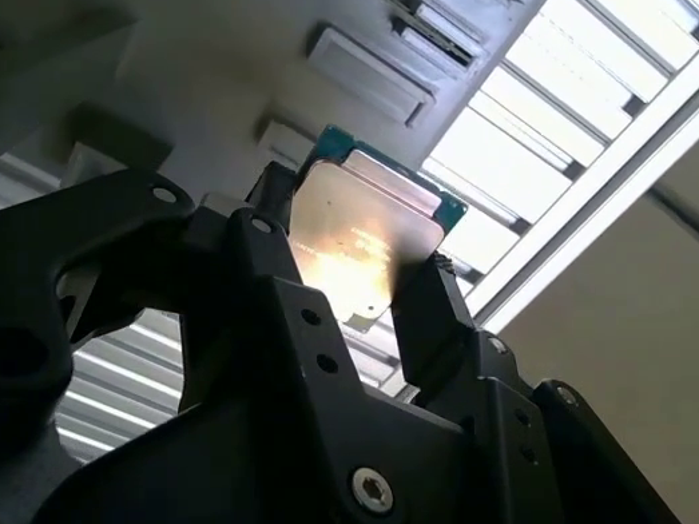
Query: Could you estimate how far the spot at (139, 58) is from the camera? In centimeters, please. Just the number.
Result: 23.0
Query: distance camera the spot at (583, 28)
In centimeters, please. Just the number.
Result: 23.7
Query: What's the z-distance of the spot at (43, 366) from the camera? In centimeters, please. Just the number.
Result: 6.1
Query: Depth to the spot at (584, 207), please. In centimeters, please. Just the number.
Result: 28.7
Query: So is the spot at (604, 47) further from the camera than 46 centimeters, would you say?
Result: No
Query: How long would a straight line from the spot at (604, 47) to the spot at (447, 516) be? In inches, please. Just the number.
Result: 9.4
